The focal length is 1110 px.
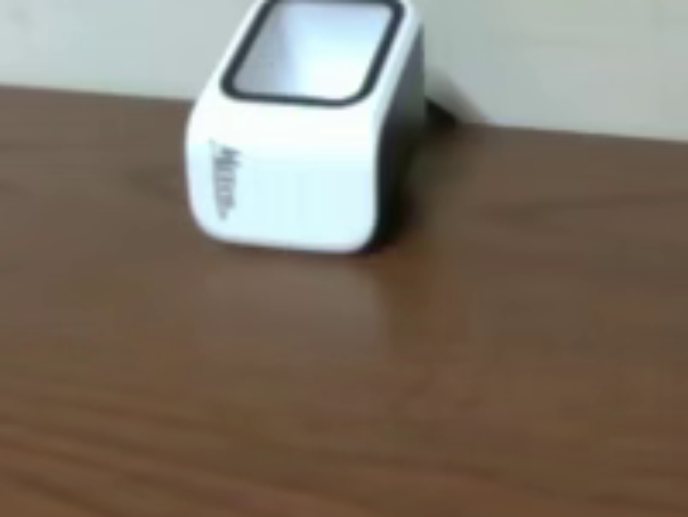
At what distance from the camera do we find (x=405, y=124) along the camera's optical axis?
54.6 centimetres

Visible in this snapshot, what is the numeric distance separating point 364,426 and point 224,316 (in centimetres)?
10.1

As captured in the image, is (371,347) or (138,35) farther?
(138,35)

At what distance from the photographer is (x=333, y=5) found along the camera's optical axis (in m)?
0.55

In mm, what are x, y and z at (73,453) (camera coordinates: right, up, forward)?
(-90, -68, 408)

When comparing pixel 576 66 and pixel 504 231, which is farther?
pixel 576 66

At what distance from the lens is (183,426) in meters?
0.41

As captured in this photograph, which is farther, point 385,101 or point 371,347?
point 385,101

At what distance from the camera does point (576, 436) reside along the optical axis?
0.39m

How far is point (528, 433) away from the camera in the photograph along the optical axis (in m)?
0.39

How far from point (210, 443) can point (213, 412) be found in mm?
19

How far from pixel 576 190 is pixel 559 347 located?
146 mm

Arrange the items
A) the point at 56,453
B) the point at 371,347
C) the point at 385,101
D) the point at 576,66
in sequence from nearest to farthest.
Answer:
the point at 56,453
the point at 371,347
the point at 385,101
the point at 576,66

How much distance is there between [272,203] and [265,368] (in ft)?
0.32

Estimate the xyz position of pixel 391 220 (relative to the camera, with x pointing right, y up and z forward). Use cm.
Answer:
(2.5, 1.8, 54.4)

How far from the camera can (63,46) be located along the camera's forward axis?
721mm

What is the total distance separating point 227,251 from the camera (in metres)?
0.53

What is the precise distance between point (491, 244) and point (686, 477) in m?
0.18

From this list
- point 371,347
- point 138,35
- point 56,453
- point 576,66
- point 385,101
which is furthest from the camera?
point 138,35

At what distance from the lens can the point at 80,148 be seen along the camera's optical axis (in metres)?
0.65

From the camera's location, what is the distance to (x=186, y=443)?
0.41 m

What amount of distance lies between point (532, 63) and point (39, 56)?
0.31m

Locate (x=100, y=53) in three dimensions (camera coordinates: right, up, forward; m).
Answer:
(-0.140, 0.123, 0.714)
